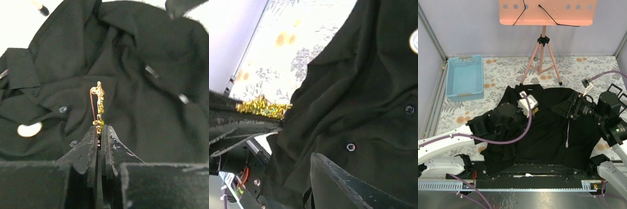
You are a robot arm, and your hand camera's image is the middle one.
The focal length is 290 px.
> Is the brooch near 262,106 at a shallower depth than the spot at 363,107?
yes
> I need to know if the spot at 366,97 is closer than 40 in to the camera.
yes
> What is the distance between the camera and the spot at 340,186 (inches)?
3.9 in
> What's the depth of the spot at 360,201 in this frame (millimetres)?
85 mm
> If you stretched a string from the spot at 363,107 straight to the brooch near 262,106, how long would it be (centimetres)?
22.4 cm
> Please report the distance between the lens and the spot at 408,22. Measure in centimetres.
42.2 cm
